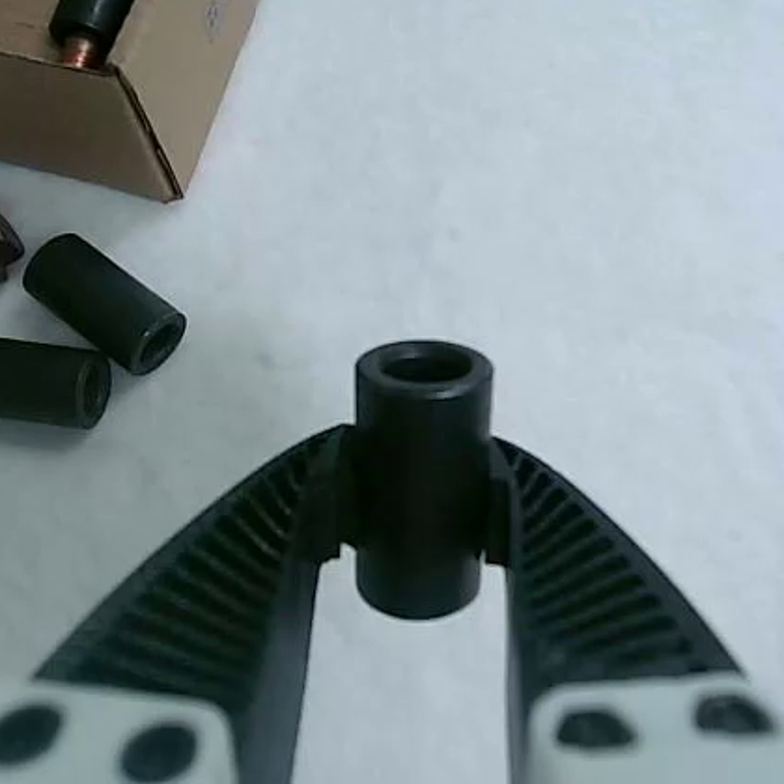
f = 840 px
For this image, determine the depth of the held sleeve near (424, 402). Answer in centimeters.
Estimated at 11.9 cm.

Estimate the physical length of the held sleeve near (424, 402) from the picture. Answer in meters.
Approximately 0.043 m.

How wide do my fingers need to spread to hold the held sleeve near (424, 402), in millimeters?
Roughly 20 mm.

